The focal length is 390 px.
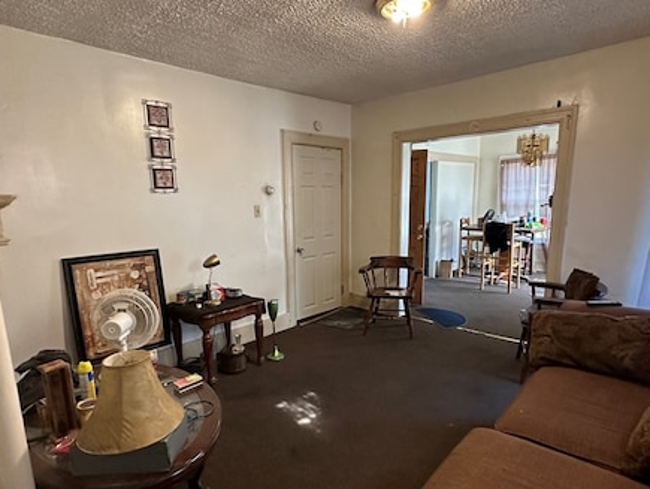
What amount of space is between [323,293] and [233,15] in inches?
120

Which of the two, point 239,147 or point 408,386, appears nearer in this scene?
point 408,386

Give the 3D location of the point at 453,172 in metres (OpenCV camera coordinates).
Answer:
(2.32, -1.26, 7.01)

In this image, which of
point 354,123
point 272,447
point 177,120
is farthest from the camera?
point 354,123

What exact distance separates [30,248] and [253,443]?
189 cm

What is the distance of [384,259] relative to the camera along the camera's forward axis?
4310mm

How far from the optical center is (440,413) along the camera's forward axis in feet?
8.18

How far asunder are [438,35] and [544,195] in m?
5.57

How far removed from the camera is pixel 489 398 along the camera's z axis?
2.66 meters

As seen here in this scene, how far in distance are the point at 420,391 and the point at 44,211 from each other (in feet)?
9.34

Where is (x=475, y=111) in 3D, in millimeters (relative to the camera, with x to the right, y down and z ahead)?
(1446, -1252, 3744)

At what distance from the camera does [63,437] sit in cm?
152

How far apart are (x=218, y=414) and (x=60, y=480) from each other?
0.55 m

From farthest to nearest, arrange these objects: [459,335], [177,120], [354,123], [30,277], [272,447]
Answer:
[354,123] → [459,335] → [177,120] → [30,277] → [272,447]

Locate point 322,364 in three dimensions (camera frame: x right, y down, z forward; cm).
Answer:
(-2, 103, 329)

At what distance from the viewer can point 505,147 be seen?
743cm

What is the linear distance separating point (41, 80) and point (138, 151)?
26.9 inches

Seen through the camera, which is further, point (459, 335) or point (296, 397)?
point (459, 335)

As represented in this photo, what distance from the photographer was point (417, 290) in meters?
4.83

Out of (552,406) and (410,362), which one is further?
(410,362)

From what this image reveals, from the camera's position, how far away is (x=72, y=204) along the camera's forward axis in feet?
9.11

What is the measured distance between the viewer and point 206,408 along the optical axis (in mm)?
1679

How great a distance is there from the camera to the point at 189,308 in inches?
120
